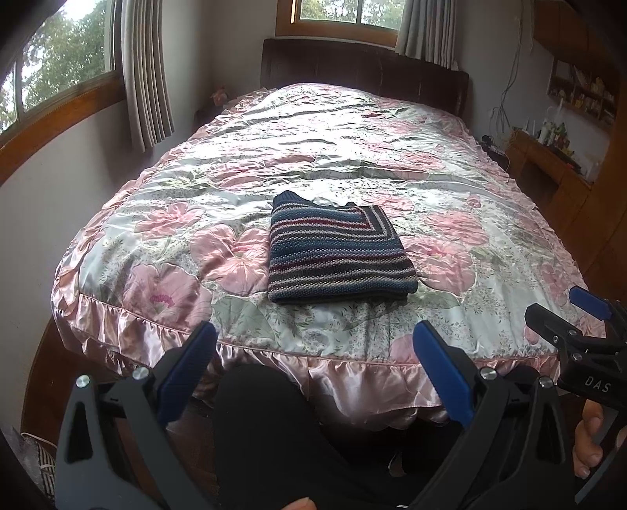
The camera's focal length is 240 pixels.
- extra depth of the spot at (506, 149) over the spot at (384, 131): 60.6 cm.
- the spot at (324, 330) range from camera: 37.2 cm.
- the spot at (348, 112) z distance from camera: 128.8 cm.
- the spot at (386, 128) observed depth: 117.3 cm.
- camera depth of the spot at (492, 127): 165.3 cm.
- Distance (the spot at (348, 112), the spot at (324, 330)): 137.8 cm.
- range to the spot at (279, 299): 38.7 cm.
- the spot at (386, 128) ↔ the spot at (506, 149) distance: 176.9 cm.
